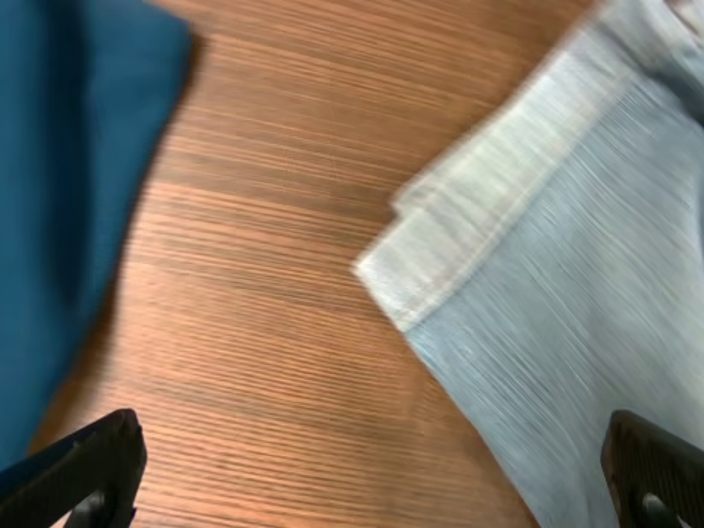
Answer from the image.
the teal cloth near (46, 78) L/R of the gripper = left
the denim near (603, 269) L/R of the gripper = right
remaining stroke from the fingertips to the denim near (603, 269) (mm) = 137
the teal cloth near (46, 78) depth estimate (mm) = 180
